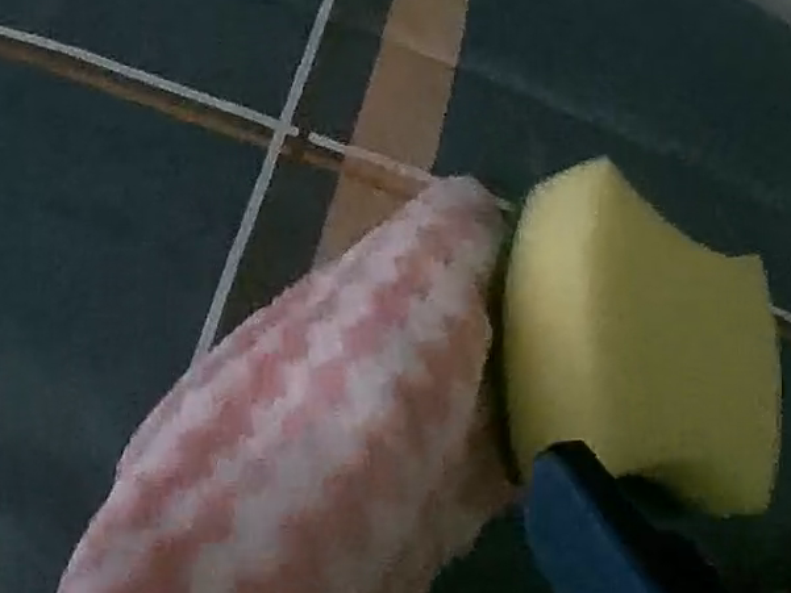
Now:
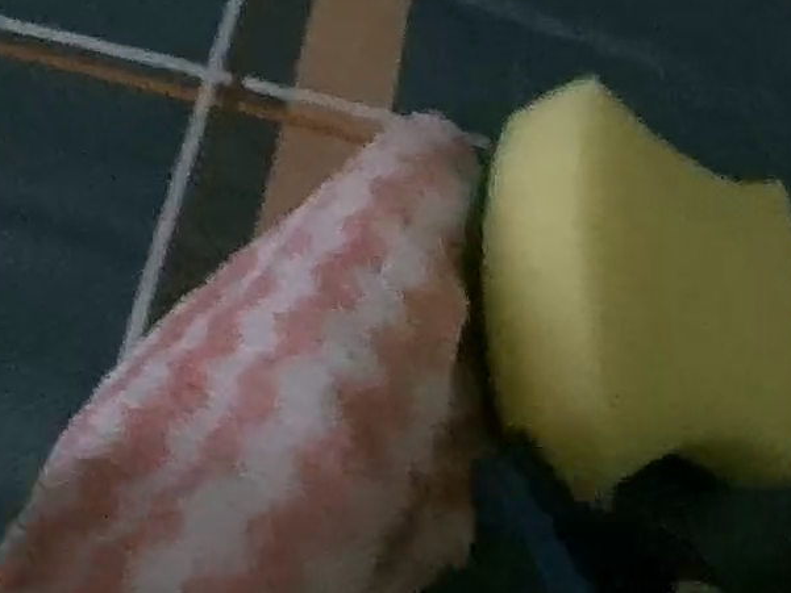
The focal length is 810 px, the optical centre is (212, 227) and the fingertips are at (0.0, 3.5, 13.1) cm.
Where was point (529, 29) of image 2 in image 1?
[553, 109]
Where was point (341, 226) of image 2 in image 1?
[392, 263]
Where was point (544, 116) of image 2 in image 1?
[562, 188]
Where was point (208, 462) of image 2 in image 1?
[288, 437]
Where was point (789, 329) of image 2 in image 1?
[757, 385]
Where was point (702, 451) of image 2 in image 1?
[674, 480]
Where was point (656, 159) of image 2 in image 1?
[654, 233]
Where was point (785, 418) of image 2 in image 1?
[747, 460]
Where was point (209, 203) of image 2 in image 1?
[274, 237]
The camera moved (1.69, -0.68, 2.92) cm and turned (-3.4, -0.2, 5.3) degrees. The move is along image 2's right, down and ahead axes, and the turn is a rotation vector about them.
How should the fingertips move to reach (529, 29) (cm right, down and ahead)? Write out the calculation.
Same point in image 1: (553, 109)
Lens distortion: too large to triangulate
Depth ≈ 21.1 cm
Right of the camera ≈ 8.9 cm
Down from the camera ≈ -5.6 cm
From the fingertips = (right, down, depth) - fingertips = (8.9, -5.6, 21.1) - (0.0, 3.5, 13.1) = (8.9, -9.1, 8.0) cm
Would closing now pinch that exact spot? no
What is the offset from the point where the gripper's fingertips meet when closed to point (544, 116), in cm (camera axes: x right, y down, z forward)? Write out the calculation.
Same point in image 1: (562, 188)
Lens distortion: too large to triangulate
Depth ≈ 14.1 cm
Right of the camera ≈ 6.2 cm
Down from the camera ≈ -2.1 cm
From the fingertips = (right, down, depth) - fingertips = (6.2, -2.1, 14.1) - (0.0, 3.5, 13.1) = (6.2, -5.6, 1.0) cm
Would closing now pinch that exact spot? no
